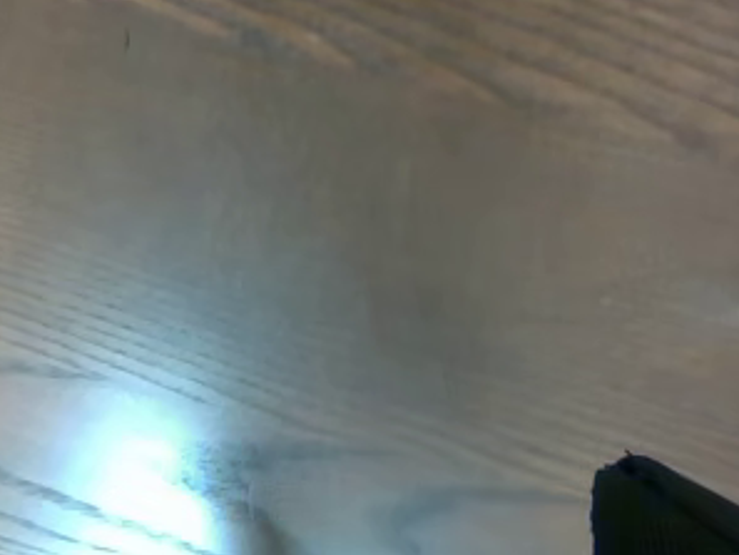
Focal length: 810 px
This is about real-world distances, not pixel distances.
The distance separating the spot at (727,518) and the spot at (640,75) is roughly thirty-seven centimetres.
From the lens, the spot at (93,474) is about forty centimetres away.
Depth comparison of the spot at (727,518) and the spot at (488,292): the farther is the spot at (488,292).
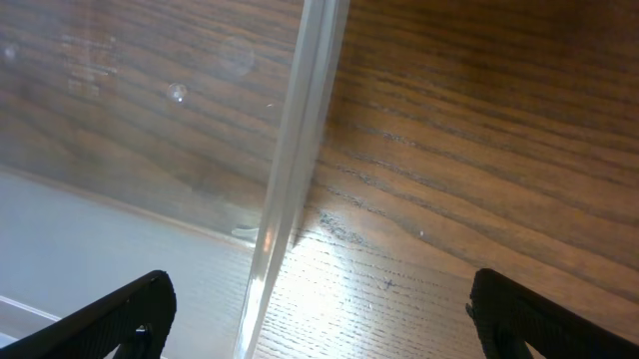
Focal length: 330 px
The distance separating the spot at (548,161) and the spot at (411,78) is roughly eight centimetres.
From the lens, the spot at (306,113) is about eighteen centimetres away.
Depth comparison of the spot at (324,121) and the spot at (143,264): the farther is the spot at (143,264).
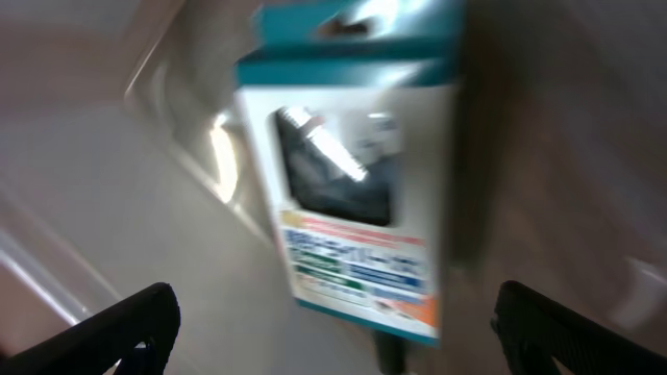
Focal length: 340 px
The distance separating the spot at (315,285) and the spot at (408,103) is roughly eleven centimetres.
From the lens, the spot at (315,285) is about seventeen centimetres away.
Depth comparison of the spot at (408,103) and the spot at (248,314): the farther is the spot at (248,314).
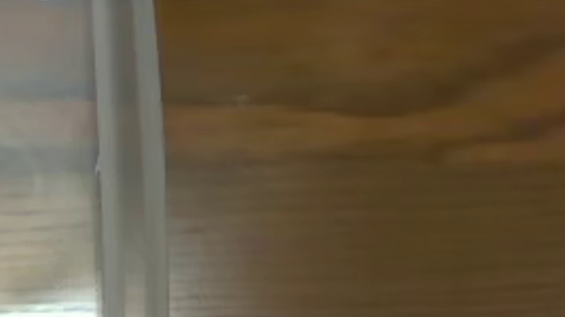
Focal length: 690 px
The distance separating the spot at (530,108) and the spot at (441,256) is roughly five centimetres.
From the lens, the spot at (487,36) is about twenty-one centimetres away.
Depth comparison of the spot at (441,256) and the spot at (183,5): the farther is the spot at (441,256).
